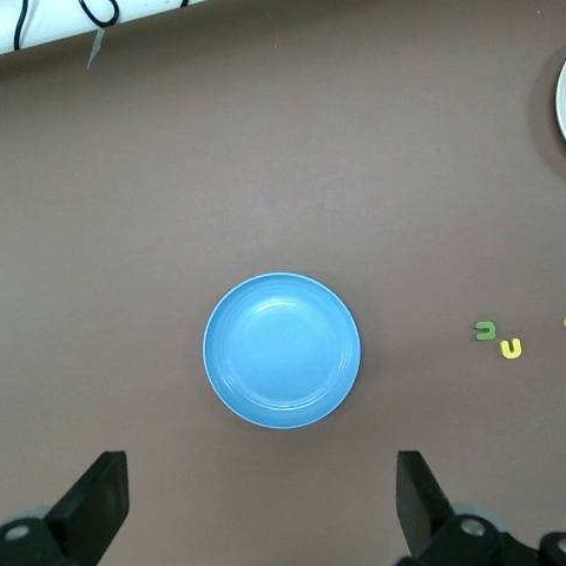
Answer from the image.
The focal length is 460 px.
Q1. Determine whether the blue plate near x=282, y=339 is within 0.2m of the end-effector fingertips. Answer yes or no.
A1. no

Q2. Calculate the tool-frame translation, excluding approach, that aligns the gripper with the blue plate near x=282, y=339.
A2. left 0.003m, then down 0.040m

